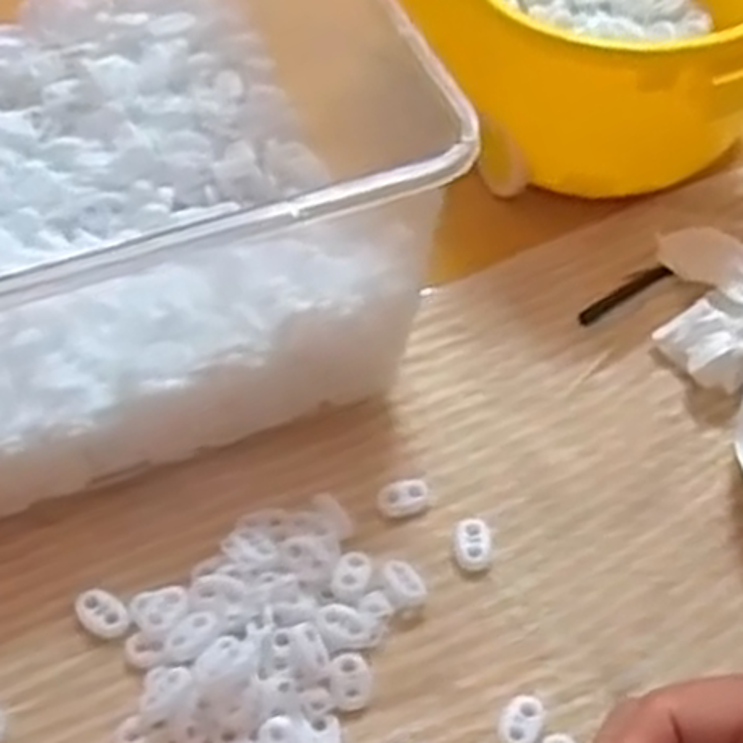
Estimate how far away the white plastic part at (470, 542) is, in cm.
48.9
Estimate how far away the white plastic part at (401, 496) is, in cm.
50.0
